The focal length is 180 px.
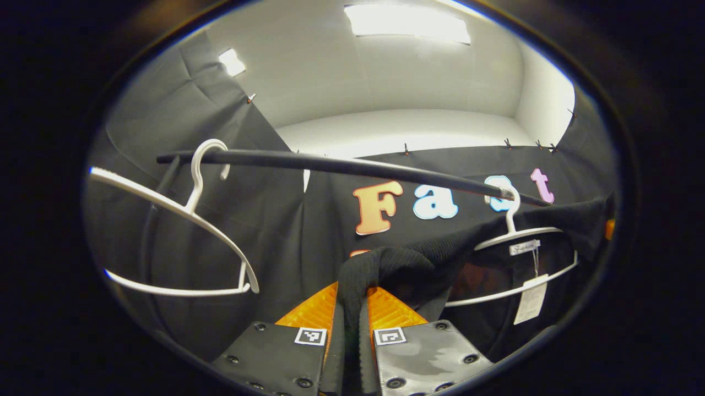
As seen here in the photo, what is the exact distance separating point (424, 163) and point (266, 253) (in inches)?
37.56

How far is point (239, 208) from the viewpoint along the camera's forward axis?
1.802 ft

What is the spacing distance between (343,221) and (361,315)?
33.17 inches

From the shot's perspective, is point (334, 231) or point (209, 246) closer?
point (209, 246)

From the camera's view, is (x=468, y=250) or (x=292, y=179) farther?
(x=292, y=179)

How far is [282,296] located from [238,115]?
897mm

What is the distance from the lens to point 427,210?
798 mm

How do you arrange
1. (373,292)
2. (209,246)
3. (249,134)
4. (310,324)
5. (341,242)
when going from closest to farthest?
1. (310,324)
2. (373,292)
3. (209,246)
4. (249,134)
5. (341,242)

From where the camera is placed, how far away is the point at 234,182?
0.54m

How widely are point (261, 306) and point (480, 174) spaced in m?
1.26

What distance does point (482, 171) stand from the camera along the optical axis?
766 mm

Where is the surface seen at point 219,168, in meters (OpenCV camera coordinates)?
(-0.449, -0.122, 0.464)

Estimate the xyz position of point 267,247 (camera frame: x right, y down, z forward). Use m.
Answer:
(-0.356, 0.228, 0.656)

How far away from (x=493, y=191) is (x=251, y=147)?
777 mm

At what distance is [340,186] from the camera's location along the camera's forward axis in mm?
1018

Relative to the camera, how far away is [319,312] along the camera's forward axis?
0.277 feet

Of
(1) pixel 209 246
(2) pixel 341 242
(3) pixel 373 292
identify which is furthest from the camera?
(2) pixel 341 242

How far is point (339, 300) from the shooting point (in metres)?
0.10

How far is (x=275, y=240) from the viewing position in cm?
72.1

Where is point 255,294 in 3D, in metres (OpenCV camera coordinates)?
(-0.373, 0.413, 0.511)

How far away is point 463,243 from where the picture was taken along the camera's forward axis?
145mm

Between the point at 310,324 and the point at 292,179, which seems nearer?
the point at 310,324

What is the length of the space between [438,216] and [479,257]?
679mm
